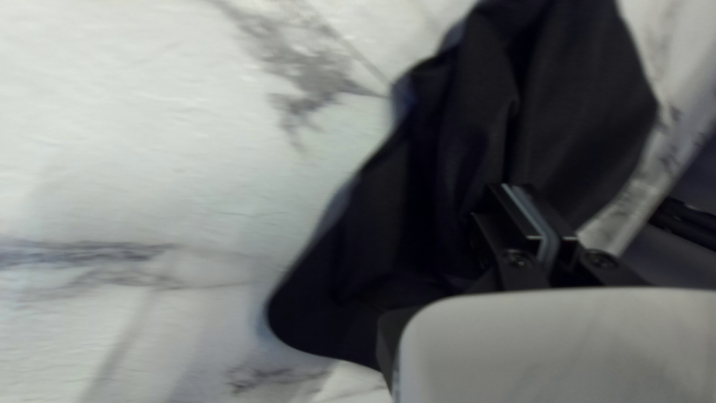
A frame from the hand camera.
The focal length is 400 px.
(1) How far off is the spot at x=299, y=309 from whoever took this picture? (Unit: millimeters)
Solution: Roughly 218 mm from the viewpoint.
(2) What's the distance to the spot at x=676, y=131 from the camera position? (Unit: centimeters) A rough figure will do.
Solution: 49 cm or so.
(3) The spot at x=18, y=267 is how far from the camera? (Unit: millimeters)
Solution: The depth is 145 mm.
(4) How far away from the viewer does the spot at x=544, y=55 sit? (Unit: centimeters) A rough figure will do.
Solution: It's 20 cm away.
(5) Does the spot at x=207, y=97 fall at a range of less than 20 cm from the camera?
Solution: Yes.
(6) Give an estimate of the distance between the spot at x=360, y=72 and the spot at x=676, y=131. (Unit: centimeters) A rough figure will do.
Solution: About 51 cm.
